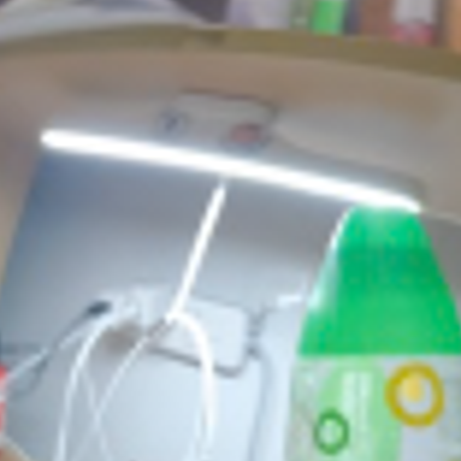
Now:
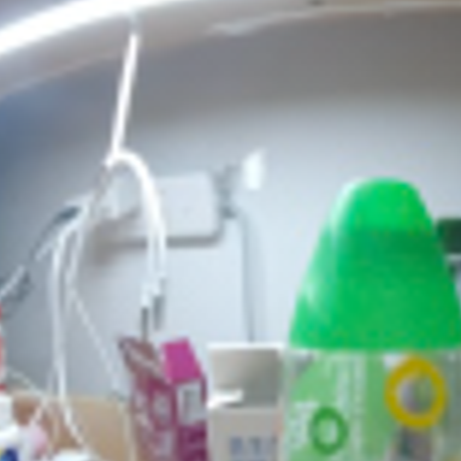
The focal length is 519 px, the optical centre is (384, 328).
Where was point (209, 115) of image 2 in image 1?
[257, 249]
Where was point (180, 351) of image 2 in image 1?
out of view
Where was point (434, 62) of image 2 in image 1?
out of view
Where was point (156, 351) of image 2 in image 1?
out of view
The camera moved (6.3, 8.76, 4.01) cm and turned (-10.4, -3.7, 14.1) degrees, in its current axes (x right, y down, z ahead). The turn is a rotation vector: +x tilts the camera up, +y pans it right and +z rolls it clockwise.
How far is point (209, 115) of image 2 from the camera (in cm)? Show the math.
Same point in image 1: (257, 249)
Lens distortion: too large to triangulate
Depth ~ 56.9 cm
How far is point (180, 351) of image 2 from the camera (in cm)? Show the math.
Same point in image 1: out of view, so can't triangulate
Depth ~ 37.7 cm
